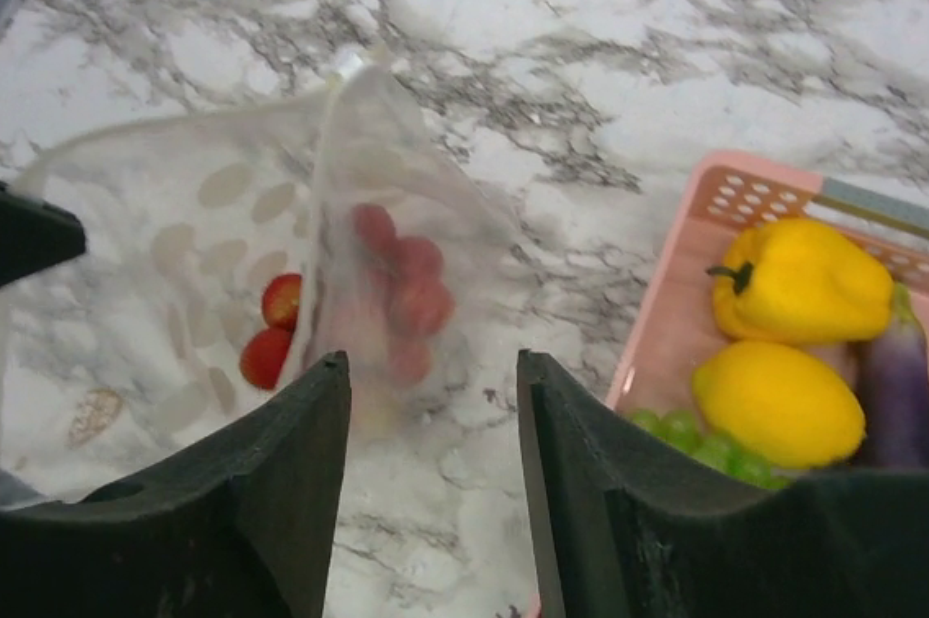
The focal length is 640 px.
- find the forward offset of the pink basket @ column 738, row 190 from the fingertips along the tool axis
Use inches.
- 7.7 inches
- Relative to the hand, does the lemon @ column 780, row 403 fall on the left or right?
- right
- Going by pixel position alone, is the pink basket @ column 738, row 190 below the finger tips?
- no
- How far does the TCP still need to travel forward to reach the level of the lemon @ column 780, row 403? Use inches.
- 3.5 inches
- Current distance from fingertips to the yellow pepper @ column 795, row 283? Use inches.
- 10.6 inches
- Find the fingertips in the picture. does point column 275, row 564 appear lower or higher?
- lower
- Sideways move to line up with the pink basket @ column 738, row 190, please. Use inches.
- 6.5 inches right
